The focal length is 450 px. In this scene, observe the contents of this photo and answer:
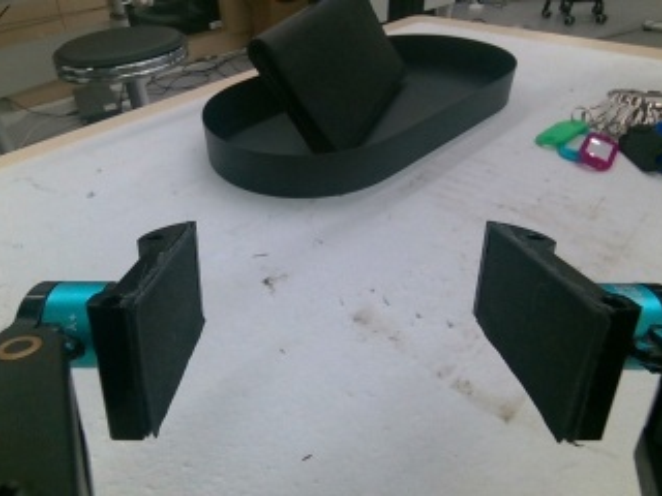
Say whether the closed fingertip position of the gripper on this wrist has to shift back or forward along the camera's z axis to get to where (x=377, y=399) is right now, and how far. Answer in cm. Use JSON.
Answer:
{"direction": "forward", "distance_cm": 6.1}

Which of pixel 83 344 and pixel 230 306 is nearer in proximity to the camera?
pixel 83 344

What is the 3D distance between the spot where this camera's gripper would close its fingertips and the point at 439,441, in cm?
8.6

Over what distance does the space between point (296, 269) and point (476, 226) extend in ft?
0.348

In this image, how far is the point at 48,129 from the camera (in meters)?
1.859

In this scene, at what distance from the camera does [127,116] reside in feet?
1.308

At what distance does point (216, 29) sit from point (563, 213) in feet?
9.016

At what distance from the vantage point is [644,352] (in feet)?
0.256

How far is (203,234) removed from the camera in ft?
0.844

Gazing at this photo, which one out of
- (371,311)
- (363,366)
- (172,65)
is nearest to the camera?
(363,366)

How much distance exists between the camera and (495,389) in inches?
7.02

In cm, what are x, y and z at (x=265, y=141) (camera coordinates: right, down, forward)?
(-5.1, -8.4, 34.9)

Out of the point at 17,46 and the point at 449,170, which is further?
the point at 17,46

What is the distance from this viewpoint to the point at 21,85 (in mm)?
1503

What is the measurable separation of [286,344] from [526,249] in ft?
0.411

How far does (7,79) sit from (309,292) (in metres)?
1.760

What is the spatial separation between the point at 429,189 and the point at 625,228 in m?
0.109

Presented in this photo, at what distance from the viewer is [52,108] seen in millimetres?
2018

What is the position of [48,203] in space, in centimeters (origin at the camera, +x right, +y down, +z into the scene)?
(-18.9, -3.0, 28.6)

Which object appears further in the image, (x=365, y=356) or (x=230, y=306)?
(x=230, y=306)

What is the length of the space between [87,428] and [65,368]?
0.128 meters

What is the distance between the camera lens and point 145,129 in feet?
1.224

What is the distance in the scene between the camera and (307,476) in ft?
0.499

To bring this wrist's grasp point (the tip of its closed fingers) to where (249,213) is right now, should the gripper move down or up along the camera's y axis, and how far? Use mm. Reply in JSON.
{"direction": "up", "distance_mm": 28}

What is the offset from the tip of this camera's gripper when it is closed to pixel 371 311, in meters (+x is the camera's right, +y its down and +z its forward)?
(0.017, 0.022, 0.097)

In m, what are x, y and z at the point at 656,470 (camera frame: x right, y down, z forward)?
(0.050, 0.034, 0.072)

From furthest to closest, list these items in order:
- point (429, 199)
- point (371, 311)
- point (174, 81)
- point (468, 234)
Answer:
1. point (174, 81)
2. point (429, 199)
3. point (468, 234)
4. point (371, 311)
